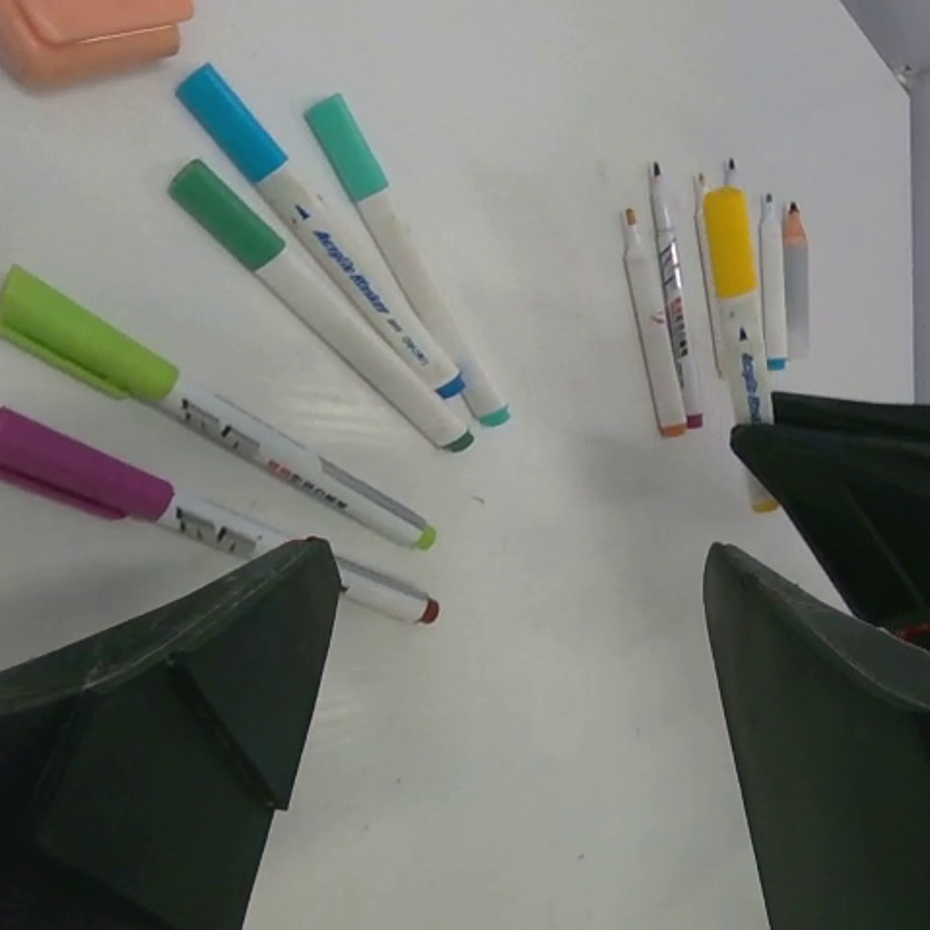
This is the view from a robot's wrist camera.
Prompt: Is the pen at pixel (37,317) less than 50 millimetres from where the fingers end? Reply YES or NO.
Response: NO

Prompt: Give me the side offset to the magenta cap at pixel (37,459), measured from the fingertips. I need it in mm. No need to be exact.
Response: left by 109 millimetres

Prompt: Tell me how far the end effector's fingertips are from the blue cap at pixel (206,94). I need it in mm. No need to be exact.
Response: around 154 millimetres

Prompt: After going 14 millimetres forward, am I still short of the magenta cap at pixel (37,459)? Reply YES or NO.
Response: YES

